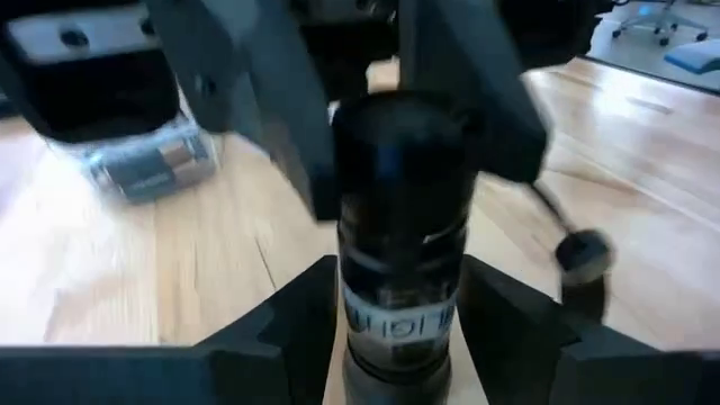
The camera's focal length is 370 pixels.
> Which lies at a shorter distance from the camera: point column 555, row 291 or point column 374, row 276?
Point column 374, row 276
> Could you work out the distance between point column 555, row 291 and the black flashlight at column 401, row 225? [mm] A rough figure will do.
133 millimeters
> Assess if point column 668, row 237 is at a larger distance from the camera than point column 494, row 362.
Yes
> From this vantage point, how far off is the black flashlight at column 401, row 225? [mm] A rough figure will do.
64 millimeters
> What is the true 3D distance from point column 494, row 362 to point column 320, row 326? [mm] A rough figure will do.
39 millimeters
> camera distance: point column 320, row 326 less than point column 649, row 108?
Yes
